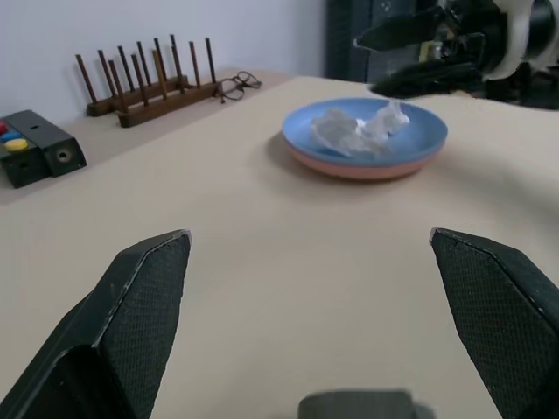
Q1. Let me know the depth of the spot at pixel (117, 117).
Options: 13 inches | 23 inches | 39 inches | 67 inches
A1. 23 inches

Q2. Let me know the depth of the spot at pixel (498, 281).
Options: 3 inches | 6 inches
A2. 3 inches

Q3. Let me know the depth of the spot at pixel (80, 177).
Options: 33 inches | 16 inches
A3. 16 inches

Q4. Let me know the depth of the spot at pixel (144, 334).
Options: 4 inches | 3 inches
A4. 3 inches

